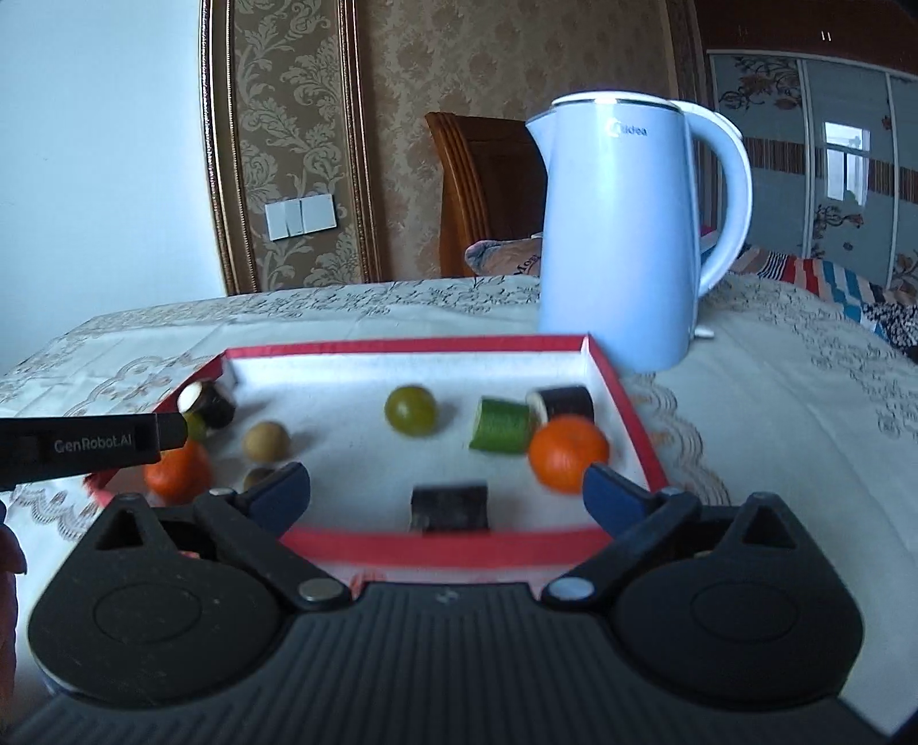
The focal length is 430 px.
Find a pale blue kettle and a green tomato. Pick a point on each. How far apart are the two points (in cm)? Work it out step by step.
Pale blue kettle: at (626, 278), depth: about 31.4 cm
Green tomato: at (409, 404), depth: about 26.0 cm
Difference across the image: about 19.0 cm
Depth difference = 31.4 - 26.0 = 5.4 cm
Total distance = sqrt(difference across the image^2 + depth difference^2) = sqrt(19.0^2 + 5.4^2) = 19.8 cm
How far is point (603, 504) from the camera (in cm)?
11.5
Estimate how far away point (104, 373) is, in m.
0.411
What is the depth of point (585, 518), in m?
0.197
